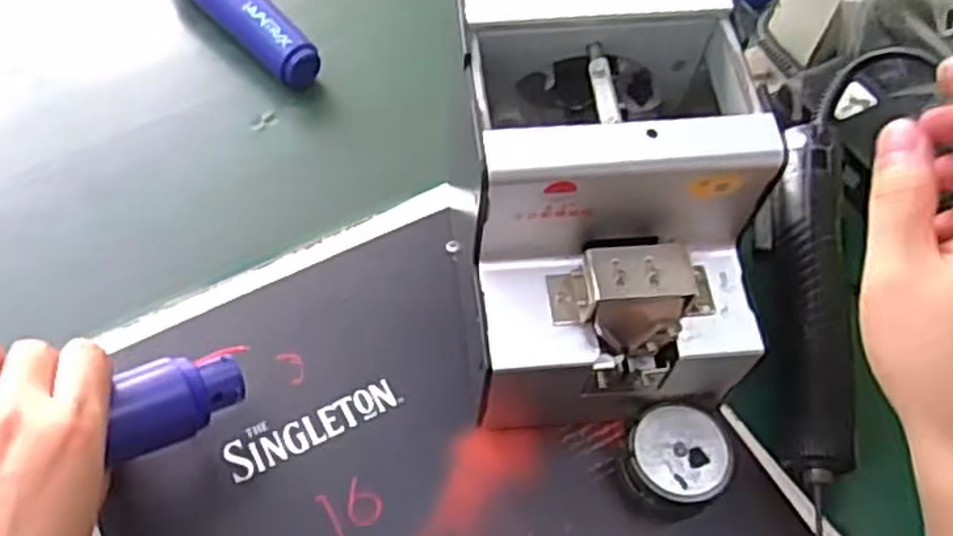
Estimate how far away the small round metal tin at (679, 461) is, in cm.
40.6
